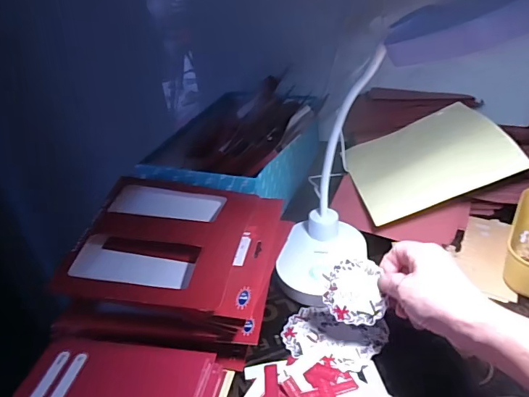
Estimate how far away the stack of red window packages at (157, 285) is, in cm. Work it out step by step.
Opposite edges: (55, 272), (264, 313)
Real size ~ 26.3 cm
Size in the image = sqrt((264 - 55)**2 + (313 - 272)**2) = 213 px
Focal length ~ 420 px
Depth = focal length * real size / size in the image = 420 * 26.3 / 213 = 51.9 cm
